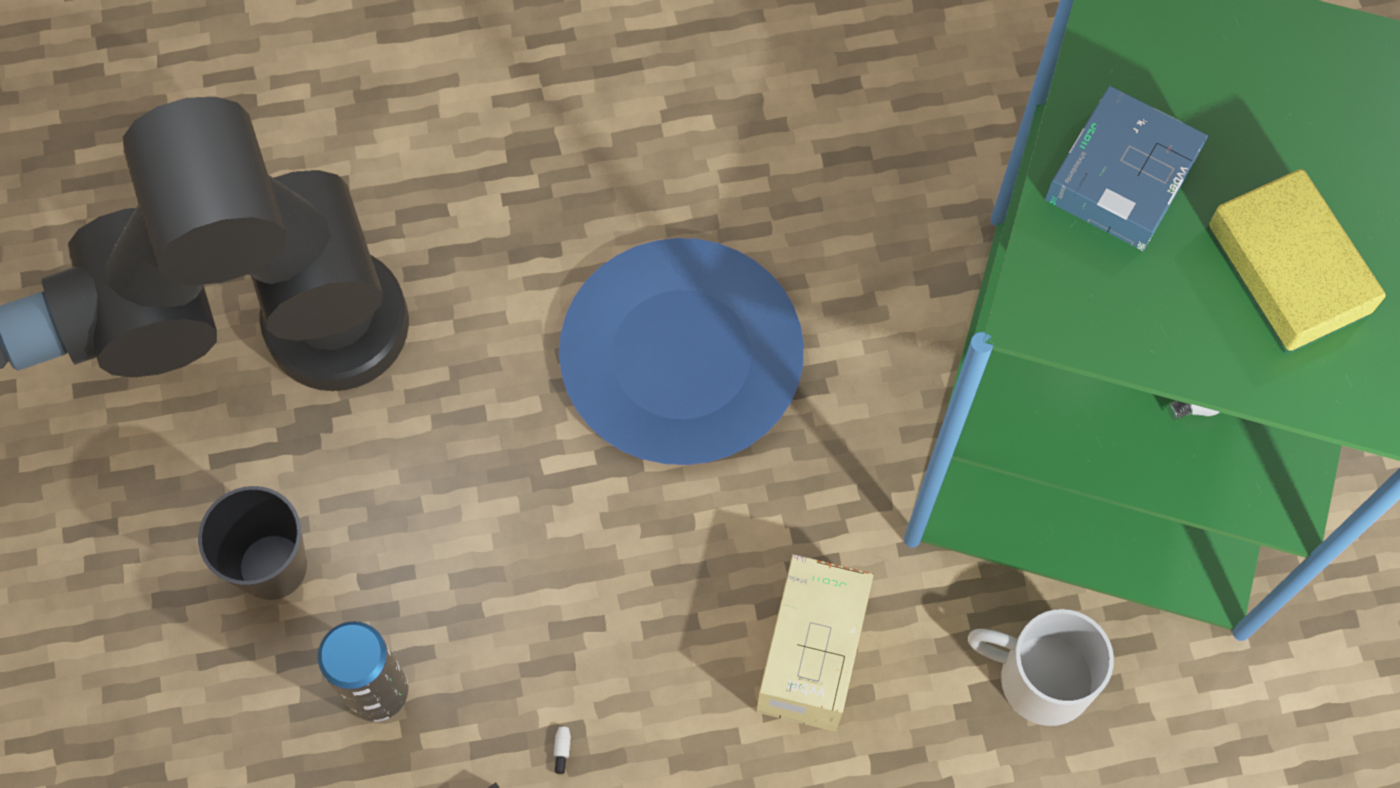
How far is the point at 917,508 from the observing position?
1.604 m

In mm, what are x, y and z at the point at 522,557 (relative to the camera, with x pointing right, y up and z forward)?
(-151, -139, 1693)

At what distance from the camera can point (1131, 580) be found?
66.11 inches

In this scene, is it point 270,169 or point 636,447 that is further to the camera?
point 270,169

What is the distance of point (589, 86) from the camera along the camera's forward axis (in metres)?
1.854

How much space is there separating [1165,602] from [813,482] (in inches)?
12.31

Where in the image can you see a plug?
(561, 749)

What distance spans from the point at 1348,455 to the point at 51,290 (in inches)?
43.13

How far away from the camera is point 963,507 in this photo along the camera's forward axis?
1702mm

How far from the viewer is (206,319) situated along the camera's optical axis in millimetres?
1594

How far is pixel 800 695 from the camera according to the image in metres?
1.572

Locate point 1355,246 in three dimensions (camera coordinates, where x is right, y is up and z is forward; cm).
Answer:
(43.1, 9.7, 130.9)

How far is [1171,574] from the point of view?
1.681 metres

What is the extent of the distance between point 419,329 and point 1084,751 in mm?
678

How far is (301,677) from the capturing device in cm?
165.5

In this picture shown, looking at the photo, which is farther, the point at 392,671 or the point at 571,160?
the point at 571,160

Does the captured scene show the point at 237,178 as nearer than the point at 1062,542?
Yes

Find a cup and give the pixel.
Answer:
(254, 542)

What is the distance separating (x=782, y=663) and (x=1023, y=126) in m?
0.480
